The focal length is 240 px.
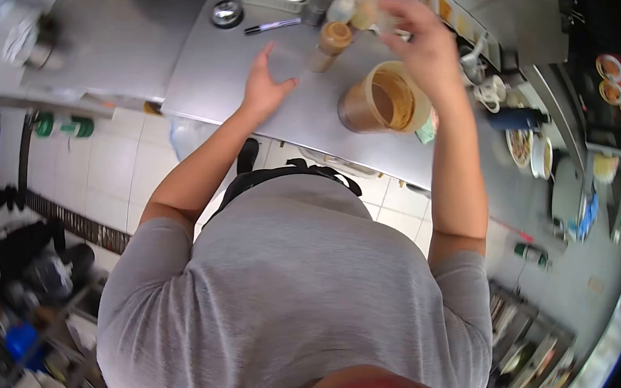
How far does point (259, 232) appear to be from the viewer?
0.19 metres

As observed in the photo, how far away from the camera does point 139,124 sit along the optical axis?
1125mm

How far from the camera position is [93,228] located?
3.763 feet

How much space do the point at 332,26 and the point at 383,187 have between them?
1.33m

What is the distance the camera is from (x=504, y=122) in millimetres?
618

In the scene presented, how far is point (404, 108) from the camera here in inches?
17.91

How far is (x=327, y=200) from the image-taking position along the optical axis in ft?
1.11

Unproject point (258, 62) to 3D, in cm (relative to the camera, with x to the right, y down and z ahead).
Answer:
(-8.4, -22.4, 35.5)

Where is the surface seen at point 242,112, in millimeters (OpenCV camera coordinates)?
(-108, -132, 357)

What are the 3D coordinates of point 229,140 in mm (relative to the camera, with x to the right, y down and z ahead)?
(-125, -84, 346)

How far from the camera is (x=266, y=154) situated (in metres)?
1.34

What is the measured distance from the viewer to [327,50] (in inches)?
14.58

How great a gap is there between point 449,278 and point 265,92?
376mm

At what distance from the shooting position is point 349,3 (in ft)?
1.16

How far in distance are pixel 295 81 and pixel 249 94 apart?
0.09m
